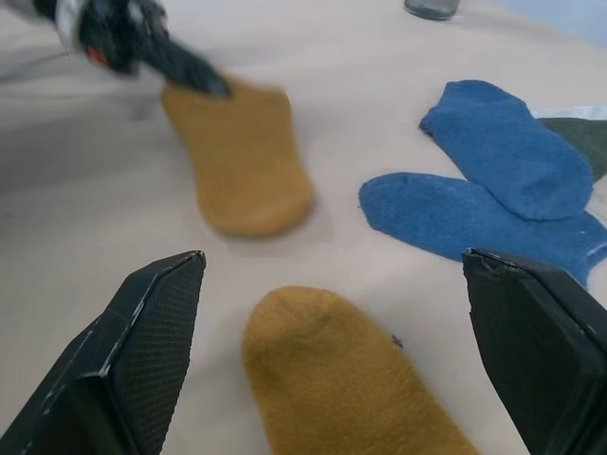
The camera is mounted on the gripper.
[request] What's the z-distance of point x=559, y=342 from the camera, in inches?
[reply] 2.4 in
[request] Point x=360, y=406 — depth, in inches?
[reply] 6.0 in
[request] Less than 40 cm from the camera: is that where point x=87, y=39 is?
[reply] yes
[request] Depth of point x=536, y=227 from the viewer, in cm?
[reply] 23.9 cm
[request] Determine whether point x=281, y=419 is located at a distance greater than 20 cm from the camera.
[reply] no
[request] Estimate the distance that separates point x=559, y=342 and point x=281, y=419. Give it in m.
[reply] 0.117 m
